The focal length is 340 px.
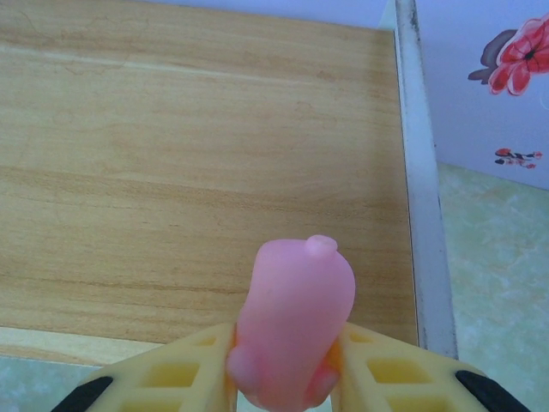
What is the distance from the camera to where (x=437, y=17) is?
0.368m

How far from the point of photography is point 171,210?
0.145m

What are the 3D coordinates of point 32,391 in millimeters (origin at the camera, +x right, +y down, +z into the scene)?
(-292, 221, 395)

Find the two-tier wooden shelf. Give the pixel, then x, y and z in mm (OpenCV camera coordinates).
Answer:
(171, 172), at (-48, -16, 153)

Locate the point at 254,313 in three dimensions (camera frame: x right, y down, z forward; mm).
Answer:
(-5, 25, 77)

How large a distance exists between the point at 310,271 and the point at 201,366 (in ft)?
0.103

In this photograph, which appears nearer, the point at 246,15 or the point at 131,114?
the point at 131,114

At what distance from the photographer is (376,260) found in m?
0.141

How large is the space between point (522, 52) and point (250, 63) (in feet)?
1.199

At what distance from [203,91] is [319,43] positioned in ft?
0.247

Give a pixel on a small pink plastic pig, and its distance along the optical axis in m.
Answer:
(296,310), 0.076 m

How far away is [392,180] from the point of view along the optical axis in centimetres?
15.7

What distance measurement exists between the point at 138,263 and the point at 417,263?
0.106 m

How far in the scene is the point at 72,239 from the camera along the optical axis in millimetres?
137

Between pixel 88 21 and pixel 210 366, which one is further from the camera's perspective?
pixel 88 21

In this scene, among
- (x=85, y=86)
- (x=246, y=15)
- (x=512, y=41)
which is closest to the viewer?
(x=85, y=86)

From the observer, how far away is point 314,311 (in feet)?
0.251

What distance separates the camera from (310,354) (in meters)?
0.076

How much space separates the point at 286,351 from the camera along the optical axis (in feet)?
0.247
